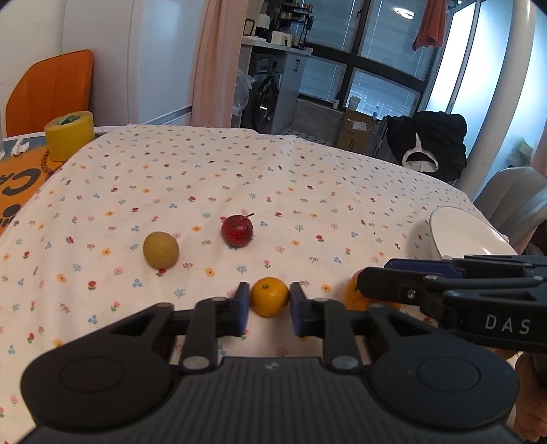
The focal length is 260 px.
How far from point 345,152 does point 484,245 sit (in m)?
0.274

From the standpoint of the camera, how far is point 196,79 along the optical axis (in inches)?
35.18

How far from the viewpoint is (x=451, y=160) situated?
0.903 metres

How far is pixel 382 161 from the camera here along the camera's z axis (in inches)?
16.94

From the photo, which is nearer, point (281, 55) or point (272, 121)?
point (281, 55)

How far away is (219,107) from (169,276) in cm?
107.6

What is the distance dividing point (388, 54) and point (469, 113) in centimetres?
134.3

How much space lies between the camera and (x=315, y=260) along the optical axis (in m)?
0.208

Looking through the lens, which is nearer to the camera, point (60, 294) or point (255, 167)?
point (60, 294)

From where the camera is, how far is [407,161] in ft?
3.318

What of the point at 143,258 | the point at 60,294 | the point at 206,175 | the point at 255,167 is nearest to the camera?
the point at 60,294

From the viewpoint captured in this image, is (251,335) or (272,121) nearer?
(251,335)

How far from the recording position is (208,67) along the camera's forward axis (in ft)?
2.889

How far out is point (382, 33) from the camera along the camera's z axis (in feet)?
5.877

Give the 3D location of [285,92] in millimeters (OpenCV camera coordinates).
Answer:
(125, -1195, 1998)

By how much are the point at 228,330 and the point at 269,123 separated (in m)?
2.027

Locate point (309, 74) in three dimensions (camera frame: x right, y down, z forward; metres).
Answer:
(0.415, -1.644, 2.344)

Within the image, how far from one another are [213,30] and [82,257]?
103.2 centimetres

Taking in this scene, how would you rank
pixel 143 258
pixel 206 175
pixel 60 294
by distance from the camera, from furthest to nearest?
1. pixel 206 175
2. pixel 143 258
3. pixel 60 294

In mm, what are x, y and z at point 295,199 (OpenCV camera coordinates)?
(26, -32, 273)

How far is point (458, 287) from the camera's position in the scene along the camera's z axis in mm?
88

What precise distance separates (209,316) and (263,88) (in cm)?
172.6

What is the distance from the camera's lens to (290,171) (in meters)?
0.321
